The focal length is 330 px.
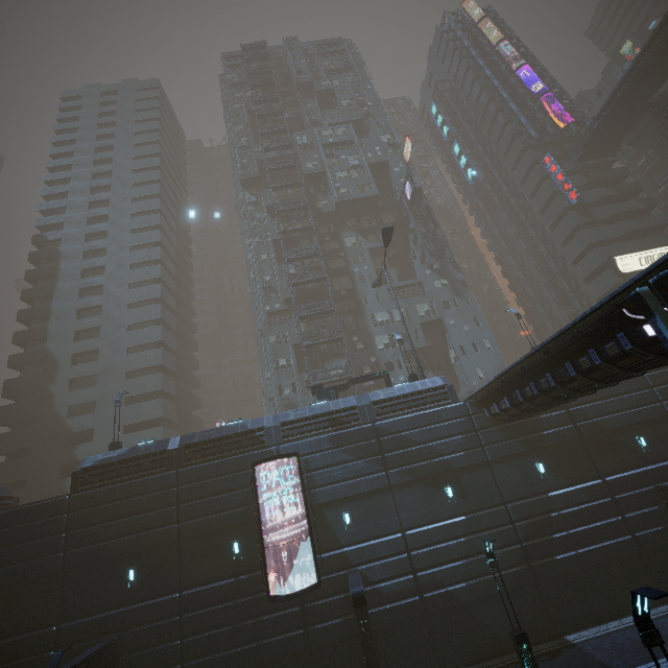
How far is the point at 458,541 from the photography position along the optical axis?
18.0 meters

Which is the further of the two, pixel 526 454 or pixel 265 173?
pixel 265 173

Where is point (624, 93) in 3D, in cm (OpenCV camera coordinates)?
(3304, -2735, 3797)

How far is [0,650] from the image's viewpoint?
53.1 ft

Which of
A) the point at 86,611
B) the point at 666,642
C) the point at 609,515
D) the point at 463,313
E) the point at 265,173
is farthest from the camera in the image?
the point at 265,173

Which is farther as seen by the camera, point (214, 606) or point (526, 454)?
point (526, 454)

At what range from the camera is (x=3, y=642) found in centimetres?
1633

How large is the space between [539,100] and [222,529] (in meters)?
70.6

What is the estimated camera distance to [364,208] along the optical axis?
45.8 m

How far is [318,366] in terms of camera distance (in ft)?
127

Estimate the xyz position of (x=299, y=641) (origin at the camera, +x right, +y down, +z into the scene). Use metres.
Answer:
(-1.70, 14.96, 16.25)

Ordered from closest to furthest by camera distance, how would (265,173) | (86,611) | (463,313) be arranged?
(86,611)
(463,313)
(265,173)

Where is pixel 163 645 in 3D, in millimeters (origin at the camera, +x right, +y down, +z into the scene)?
(-8311, 15173, 16266)

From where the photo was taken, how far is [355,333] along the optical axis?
128 ft

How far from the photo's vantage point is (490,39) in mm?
60688

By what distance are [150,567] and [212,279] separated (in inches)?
2721

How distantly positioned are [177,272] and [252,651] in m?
45.2

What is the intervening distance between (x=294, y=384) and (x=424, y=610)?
2305 centimetres

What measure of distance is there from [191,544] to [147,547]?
7.46 feet

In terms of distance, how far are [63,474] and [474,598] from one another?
122 feet

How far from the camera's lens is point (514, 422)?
818 inches

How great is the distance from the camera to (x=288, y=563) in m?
17.8

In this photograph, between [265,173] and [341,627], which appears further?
[265,173]
